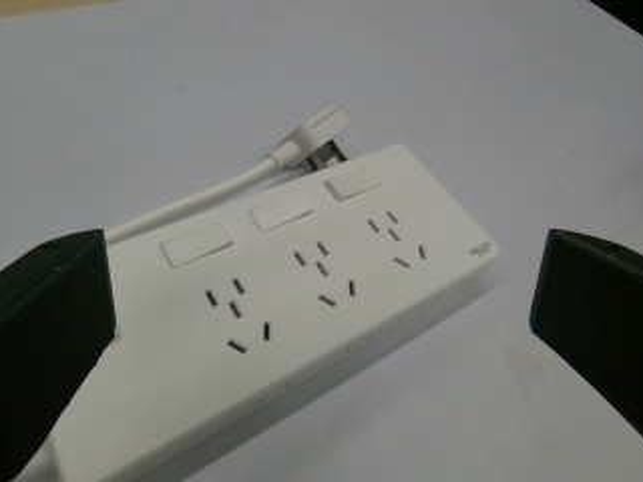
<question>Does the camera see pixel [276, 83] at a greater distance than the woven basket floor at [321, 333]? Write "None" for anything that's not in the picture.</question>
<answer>None</answer>
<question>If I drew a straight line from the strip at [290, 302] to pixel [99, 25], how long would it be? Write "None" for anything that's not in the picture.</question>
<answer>Approx. 25.3 centimeters.</answer>
